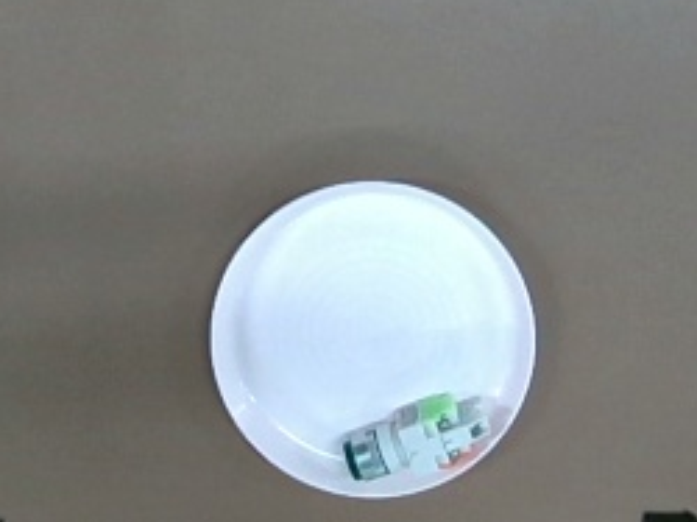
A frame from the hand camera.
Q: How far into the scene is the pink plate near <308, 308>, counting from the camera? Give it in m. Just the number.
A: 0.625
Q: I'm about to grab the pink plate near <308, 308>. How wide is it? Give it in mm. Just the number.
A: 183
